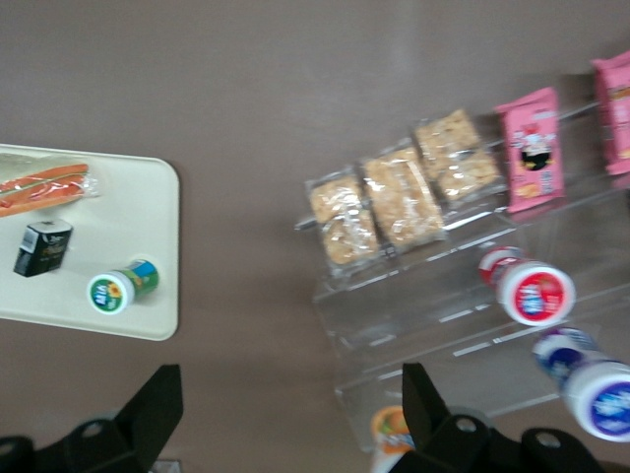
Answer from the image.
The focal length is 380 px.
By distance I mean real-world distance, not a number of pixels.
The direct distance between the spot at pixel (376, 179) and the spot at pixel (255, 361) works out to 0.32 m.
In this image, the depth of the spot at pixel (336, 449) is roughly 0.58 m.
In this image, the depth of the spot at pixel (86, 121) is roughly 0.52 m.
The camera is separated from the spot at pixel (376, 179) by 0.45 m.
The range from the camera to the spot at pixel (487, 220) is 0.47 m.
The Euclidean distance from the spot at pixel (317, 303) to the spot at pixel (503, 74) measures 0.37 m.
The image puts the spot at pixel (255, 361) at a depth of 0.56 m.
